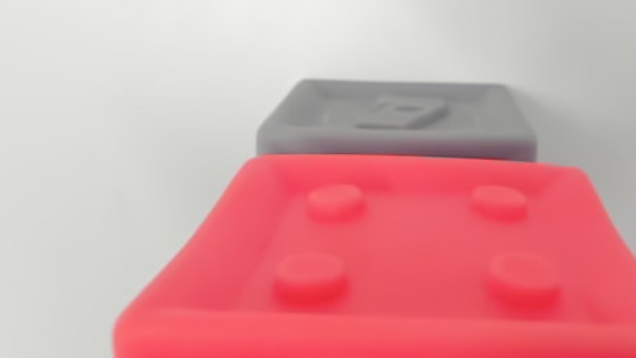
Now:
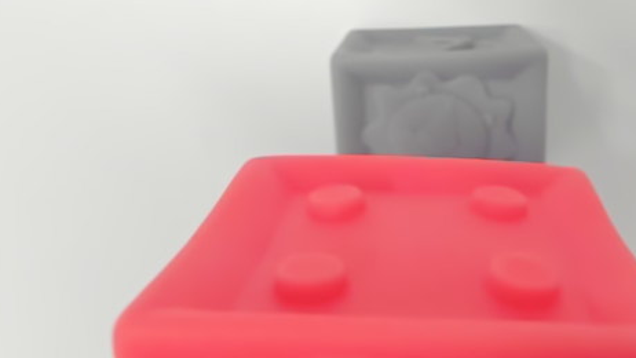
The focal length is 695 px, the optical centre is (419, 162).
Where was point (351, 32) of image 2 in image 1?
[302, 82]
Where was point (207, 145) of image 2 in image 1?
[120, 207]
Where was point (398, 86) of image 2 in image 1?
hidden
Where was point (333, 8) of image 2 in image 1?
[281, 53]
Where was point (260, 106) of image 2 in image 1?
[187, 164]
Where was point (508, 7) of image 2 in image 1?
[492, 63]
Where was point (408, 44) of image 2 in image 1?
[365, 109]
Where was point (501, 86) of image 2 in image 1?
hidden
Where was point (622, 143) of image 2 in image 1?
[620, 229]
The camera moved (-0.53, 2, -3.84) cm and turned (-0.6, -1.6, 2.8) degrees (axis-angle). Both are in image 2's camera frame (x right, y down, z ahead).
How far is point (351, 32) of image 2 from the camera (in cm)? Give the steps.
Same point in image 1: (302, 82)
Lens distortion: small
With the camera's turn undone = (302, 82) rotated by (0.6, 1.6, -2.8) degrees = (318, 80)
Parallax in y = 80 - 32 = 48 px
Pixels from centre = 80 - 162 = -82 px
Depth = (focal length * move down - pixels from centre * move ahead) / parallax = (695 * 2 - (-82) * (-3.84)) / 48 = (1390 - 314.88) / 48 = 1075.12 / 48 = 22.4 cm
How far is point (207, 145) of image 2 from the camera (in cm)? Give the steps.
Same point in image 1: (120, 207)
Lens distortion: small
With the camera's turn undone = (120, 207) rotated by (0.6, 1.6, -2.8) degrees = (145, 213)
Parallax in y = 213 - 145 = 68 px
Pixels from centre = 213 - 162 = 51 px
Depth = (focal length * move down - pixels from centre * move ahead) / parallax = (695 * 2 - 51 * (-3.84)) / 68 = (1390 - (-195.84)) / 68 = 1585.84 / 68 = 23.3 cm
